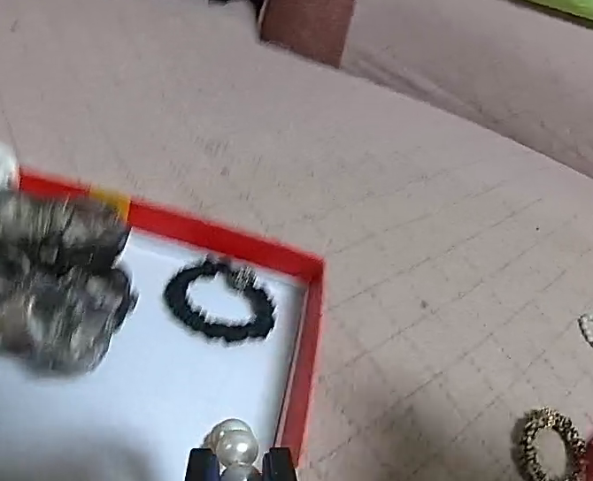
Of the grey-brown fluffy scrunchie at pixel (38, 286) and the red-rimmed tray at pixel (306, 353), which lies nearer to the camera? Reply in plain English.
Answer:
the grey-brown fluffy scrunchie
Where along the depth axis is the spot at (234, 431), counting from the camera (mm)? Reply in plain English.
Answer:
Somewhere near 125 millimetres.
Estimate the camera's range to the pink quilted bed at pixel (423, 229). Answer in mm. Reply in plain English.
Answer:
About 407 millimetres from the camera.
